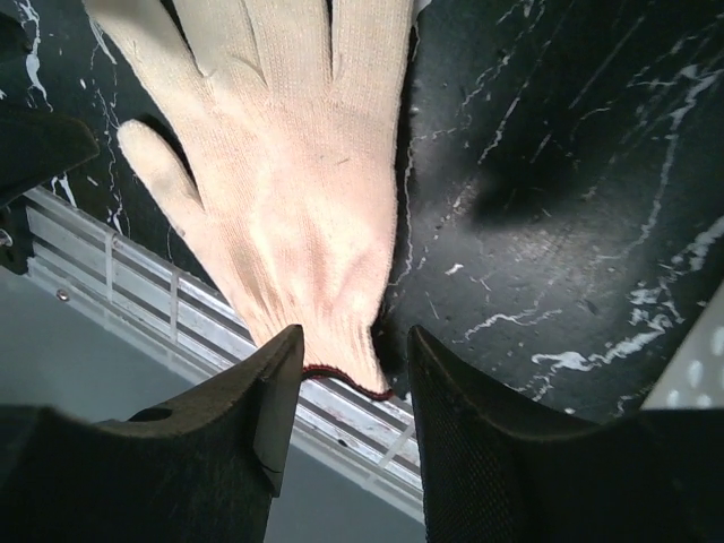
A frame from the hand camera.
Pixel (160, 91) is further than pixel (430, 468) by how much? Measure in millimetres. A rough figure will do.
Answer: 88 millimetres, approximately.
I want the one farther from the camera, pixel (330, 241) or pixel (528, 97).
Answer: I'd go with pixel (330, 241).
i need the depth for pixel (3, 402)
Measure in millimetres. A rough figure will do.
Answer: Looks like 498 millimetres.
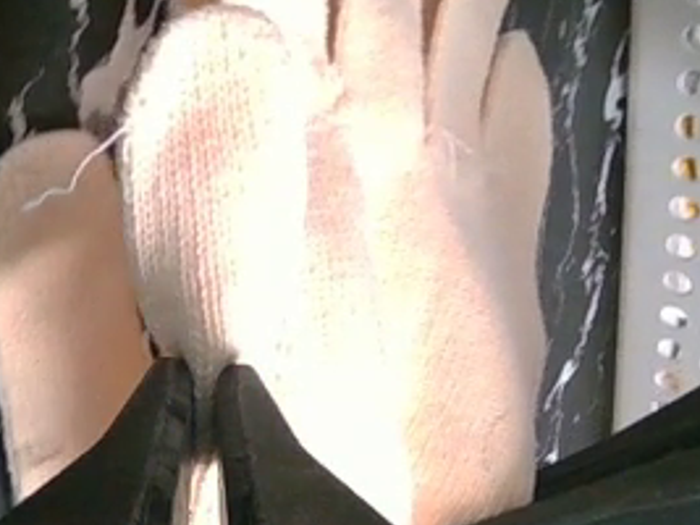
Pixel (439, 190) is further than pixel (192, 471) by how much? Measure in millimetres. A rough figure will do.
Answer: 69 millimetres, approximately.
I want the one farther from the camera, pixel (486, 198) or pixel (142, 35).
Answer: I'd go with pixel (486, 198).
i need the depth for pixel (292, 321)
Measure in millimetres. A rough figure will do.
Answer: Looks like 155 millimetres.
